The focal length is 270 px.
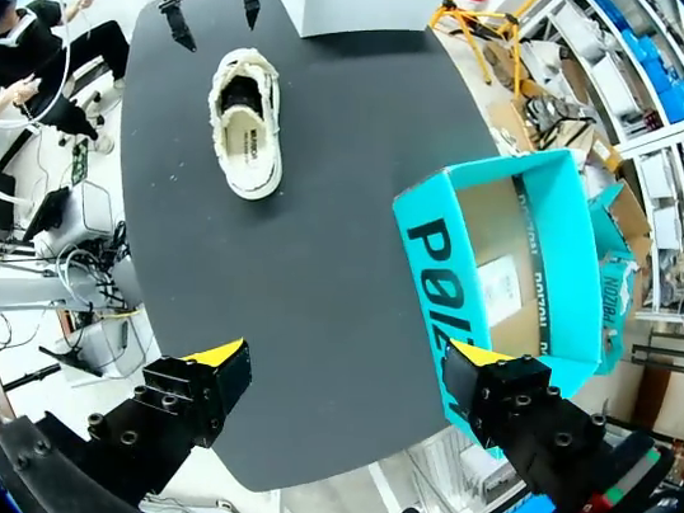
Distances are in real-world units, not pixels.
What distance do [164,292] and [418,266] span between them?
37.3 cm

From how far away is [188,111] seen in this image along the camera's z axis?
345mm

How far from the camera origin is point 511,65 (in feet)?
4.36

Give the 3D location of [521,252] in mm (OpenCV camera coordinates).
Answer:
(346, -7, 434)

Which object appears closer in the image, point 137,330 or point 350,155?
point 350,155

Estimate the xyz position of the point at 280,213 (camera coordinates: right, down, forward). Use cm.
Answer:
(-8.7, -5.9, 36.7)

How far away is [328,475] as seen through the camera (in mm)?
359

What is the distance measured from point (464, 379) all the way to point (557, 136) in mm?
1702

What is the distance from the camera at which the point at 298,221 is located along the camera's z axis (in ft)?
1.22

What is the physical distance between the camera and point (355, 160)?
15.30 inches

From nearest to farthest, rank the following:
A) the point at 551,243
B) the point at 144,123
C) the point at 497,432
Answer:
the point at 497,432, the point at 144,123, the point at 551,243

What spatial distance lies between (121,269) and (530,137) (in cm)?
232.7

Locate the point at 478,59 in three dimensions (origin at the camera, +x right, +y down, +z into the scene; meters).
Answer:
(0.890, -1.302, 1.237)

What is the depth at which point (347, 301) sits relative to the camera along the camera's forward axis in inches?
14.87

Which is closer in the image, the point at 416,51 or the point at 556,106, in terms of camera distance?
the point at 416,51

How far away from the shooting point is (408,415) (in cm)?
38.6

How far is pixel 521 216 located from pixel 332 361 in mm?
437

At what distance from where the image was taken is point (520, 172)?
40.8cm

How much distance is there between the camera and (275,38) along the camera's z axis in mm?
374

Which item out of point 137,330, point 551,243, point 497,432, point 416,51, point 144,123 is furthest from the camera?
point 137,330

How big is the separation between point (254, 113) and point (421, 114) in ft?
0.94

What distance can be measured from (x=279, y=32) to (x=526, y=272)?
679 millimetres

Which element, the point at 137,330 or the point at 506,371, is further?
the point at 137,330
